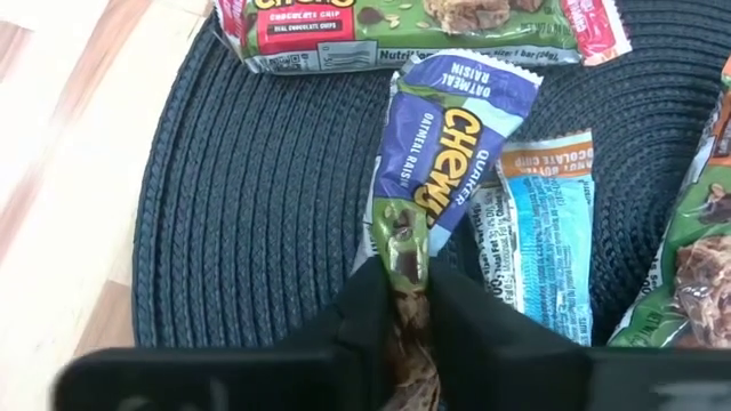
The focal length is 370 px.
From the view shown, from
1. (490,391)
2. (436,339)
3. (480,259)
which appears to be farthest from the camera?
(480,259)

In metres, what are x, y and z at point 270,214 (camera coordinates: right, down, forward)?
(-0.031, 0.002, 0.119)

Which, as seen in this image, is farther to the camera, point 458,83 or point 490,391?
point 458,83

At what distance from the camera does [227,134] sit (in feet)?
0.406

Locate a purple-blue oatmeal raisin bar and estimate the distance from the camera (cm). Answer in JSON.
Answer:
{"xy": [451, 131], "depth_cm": 9.9}

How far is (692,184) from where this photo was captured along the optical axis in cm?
11.5

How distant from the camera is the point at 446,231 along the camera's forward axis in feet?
0.322

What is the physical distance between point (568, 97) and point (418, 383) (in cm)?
10.7

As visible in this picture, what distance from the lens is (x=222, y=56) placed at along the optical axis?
0.129m

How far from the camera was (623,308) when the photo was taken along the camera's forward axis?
11.6 centimetres

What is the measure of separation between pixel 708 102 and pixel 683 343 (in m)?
0.088

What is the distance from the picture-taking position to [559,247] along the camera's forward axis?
0.101m

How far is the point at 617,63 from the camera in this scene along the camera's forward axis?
0.433 feet

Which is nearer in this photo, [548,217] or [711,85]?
[548,217]

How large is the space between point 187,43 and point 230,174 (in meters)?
0.052

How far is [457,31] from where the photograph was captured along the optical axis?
11.7 centimetres

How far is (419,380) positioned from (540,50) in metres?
0.110

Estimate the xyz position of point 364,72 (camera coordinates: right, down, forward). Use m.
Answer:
(-0.001, -0.047, 0.129)

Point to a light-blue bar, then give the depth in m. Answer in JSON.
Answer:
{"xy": [548, 228], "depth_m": 0.102}

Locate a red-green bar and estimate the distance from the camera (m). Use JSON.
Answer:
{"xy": [411, 23], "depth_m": 0.115}
